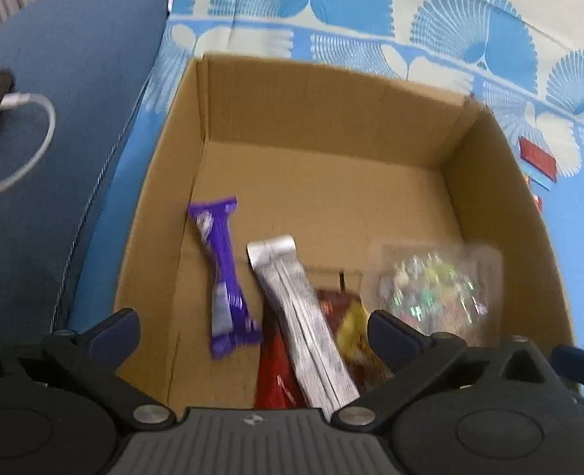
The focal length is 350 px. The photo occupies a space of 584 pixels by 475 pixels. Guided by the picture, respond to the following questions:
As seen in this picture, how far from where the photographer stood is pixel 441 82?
1.517 feet

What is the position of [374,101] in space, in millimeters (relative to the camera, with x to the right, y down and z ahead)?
(78, -124, 300)

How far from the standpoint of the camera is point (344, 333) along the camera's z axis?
9.53 inches

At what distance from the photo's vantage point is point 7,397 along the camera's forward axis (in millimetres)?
49

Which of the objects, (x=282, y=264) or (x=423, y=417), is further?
(x=282, y=264)

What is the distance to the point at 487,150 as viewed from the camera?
0.961ft

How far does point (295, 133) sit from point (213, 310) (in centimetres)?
19.1

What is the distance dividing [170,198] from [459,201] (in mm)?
282

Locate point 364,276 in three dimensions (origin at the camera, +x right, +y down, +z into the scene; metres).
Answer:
(0.062, 0.033, 0.296)

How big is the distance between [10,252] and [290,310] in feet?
0.66

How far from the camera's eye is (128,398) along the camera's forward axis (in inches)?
2.43

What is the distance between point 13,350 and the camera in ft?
0.23

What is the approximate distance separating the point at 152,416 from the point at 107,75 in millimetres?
333

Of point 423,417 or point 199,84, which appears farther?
point 199,84

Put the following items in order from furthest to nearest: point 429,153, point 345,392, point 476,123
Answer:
point 429,153 > point 476,123 > point 345,392

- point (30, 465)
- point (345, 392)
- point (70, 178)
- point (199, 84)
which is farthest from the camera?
point (199, 84)

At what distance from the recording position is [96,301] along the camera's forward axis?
27.3 centimetres

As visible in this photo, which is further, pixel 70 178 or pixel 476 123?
pixel 476 123

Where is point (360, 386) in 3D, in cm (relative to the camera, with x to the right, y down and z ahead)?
(5.1, 10.6, 23.1)

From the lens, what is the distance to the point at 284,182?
33.2 centimetres

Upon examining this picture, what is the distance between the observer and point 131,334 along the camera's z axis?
119 millimetres

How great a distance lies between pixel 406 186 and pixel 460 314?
6.22 inches

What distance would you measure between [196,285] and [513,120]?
1.846 feet
